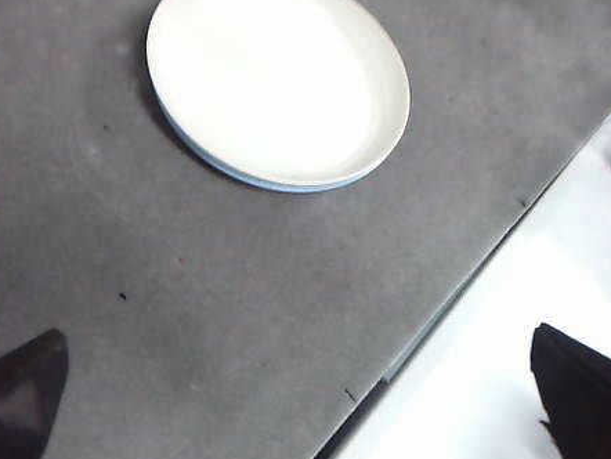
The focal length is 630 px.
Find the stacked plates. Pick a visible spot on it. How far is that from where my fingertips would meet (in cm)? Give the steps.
Where the fingertips would meet: at (307, 343), depth ≈ 12.3 cm
Stacked plates: at (279, 76), depth ≈ 50.2 cm
Ahead = object depth − fingertip depth = 50.2 − 12.3 = 37.9 cm
Right of the fingertips ≈ -1.9 cm
Down from the fingertips ≈ -12.3 cm
Total distance = √(ahead² + right² + down²) = √(37.9² + (-1.9)² + (-12.3)²) = 39.9 cm
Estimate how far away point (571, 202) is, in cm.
53.4
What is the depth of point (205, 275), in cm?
42.0
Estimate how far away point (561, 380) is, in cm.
10.8
